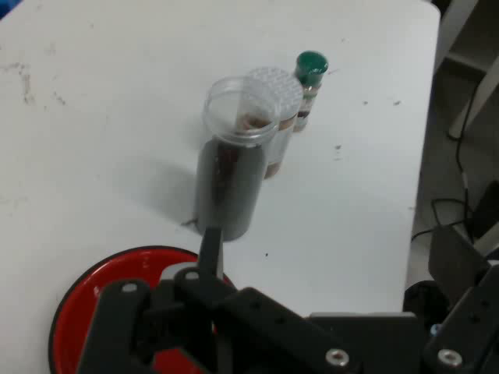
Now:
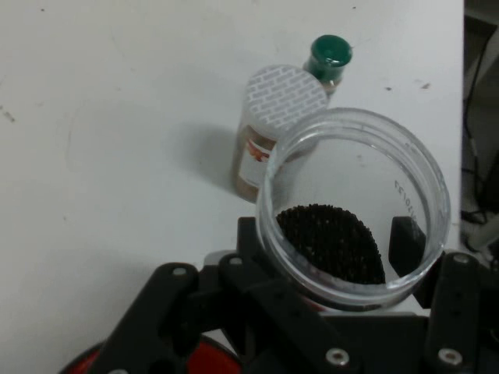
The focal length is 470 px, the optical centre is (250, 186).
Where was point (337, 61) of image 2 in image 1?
[316, 70]
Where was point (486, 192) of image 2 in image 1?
[475, 222]
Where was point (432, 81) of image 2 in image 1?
[402, 100]
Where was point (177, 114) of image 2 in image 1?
[191, 110]
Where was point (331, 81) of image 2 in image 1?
[311, 86]
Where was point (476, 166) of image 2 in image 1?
[467, 198]
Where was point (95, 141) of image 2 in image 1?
[126, 125]
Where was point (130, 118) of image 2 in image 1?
[154, 111]
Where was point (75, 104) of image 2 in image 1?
[112, 98]
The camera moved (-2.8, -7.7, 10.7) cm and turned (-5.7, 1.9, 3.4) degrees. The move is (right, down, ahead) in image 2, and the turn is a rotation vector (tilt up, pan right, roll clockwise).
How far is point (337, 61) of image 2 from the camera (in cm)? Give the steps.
Same point in image 1: (316, 70)
Lens distortion: small
Without the rotation = (316, 70) rotated by (5.7, -1.9, -3.4) degrees = (293, 16)
Parallax in y = 16 - 61 = -45 px
Pixels from centre = 16 - 186 = -170 px
Depth = (focal length * move down - pixels from centre * move ahead) / parallax = (470 * (-7.7) - (-170) * 10.7) / (-45) = (-3619 - (-1819)) / (-45) = -1800 / (-45) = 40.0 cm
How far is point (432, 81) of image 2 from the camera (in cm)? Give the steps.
Same point in image 1: (402, 100)
Lens distortion: small
Without the rotation = (402, 100) rotated by (5.7, -1.9, -3.4) degrees = (382, 43)
Parallax in x = 382 - 432 = -50 px
Pixels from centre = 382 - 250 = 132 px
Depth = (focal length * move right - pixels from centre * move ahead) / parallax = (470 * (-2.8) - 132 * 10.7) / (-50) = (-1316 - 1412.4) / (-50) = -2728.4 / (-50) = 54.6 cm
